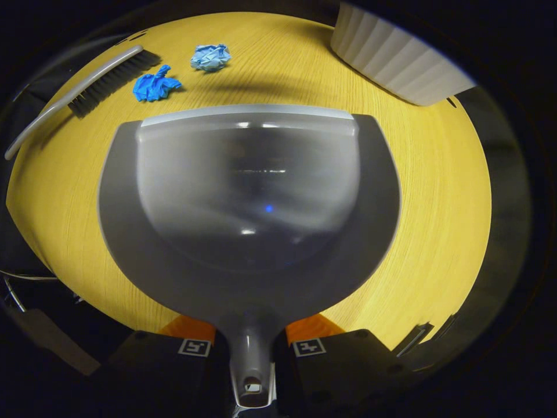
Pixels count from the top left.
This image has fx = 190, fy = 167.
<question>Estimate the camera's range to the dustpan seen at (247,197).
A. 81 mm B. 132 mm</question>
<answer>B</answer>
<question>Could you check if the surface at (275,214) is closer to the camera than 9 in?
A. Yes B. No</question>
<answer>A</answer>
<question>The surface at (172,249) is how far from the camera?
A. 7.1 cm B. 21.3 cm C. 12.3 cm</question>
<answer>C</answer>
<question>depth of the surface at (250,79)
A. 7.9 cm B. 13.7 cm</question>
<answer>B</answer>
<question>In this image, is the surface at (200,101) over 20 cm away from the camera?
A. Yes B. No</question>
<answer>B</answer>
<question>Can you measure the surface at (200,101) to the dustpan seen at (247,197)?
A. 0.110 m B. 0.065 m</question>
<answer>A</answer>
